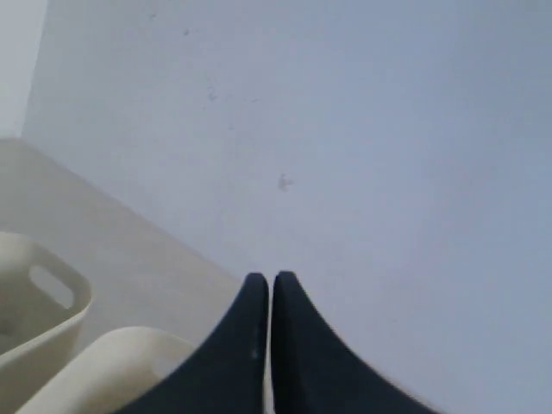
Could you check if the point at 18,247 is closer to the camera than 92 centimetres? (Y/N)
=> Y.
Could you check if the grey wall at 361,128 is closer to the camera than 150 centimetres? (Y/N)
=> Y.
Could you check if the point at 174,79 is closer to the camera than 60 centimetres? (Y/N)
=> N.
Could you check if the point at 163,291 is closer to the camera than 43 centimetres? (Y/N)
=> N.
Could you check if the point at 535,159 is closer to the camera than 30 centimetres? (Y/N)
=> N.
